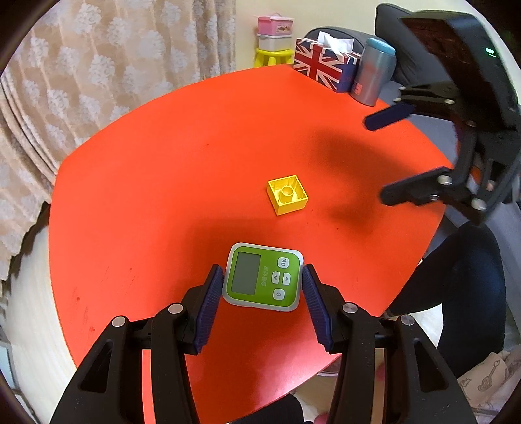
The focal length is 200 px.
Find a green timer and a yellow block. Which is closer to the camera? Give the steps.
Green timer: pixel (263, 277), depth ≈ 11.8 cm
Yellow block: pixel (286, 193), depth ≈ 20.4 cm
Compare the depths: 11.8 < 20.4
Answer: green timer
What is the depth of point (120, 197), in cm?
21.4
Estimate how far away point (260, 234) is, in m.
0.20
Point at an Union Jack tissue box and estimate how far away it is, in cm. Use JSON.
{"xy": [333, 69], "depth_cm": 32.3}
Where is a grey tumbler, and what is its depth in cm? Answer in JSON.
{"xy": [377, 67], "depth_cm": 26.2}
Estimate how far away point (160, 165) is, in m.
0.24
